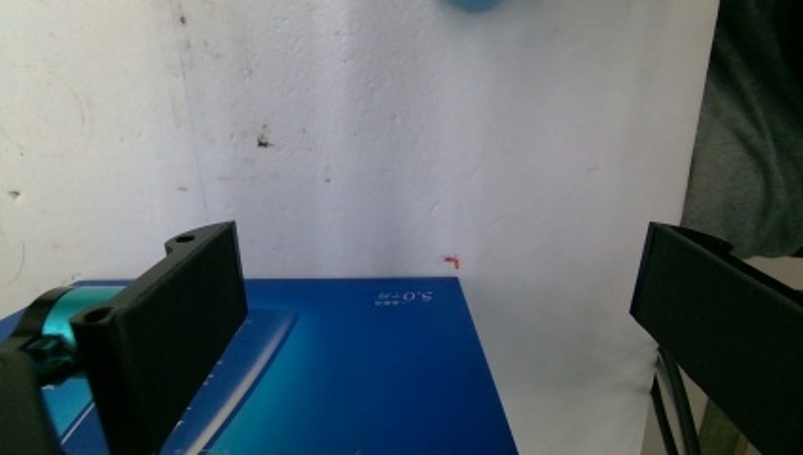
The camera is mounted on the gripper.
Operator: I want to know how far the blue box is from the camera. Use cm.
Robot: 17.5 cm
